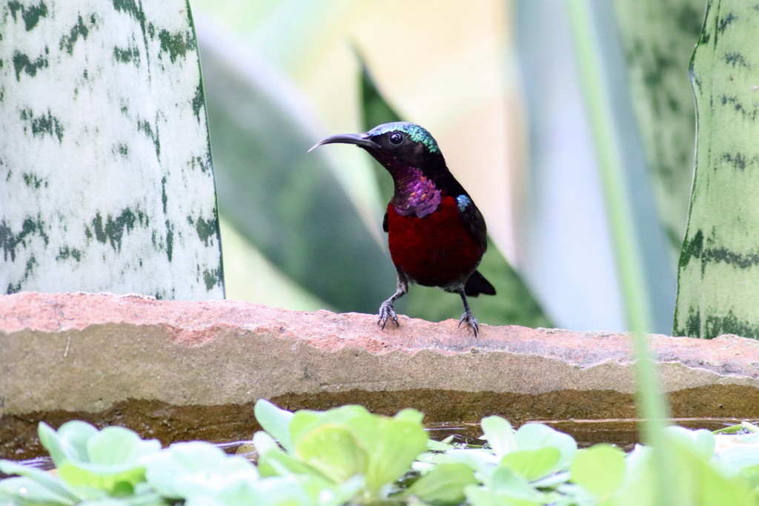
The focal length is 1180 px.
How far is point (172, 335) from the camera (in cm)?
23.5
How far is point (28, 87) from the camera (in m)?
0.253
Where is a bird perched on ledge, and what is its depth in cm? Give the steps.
Pixel: (425, 217)
Endpoints: (388, 123), (474, 335)
Apparent span = sqrt((474 - 388)**2 + (335 - 123)**2) = 229 px
Actual span ~ 6.3 cm
Distance from the camera = focal length * actual span / apparent span = 1180 * 6.3 / 229 = 32.5 cm
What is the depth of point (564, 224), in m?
0.352
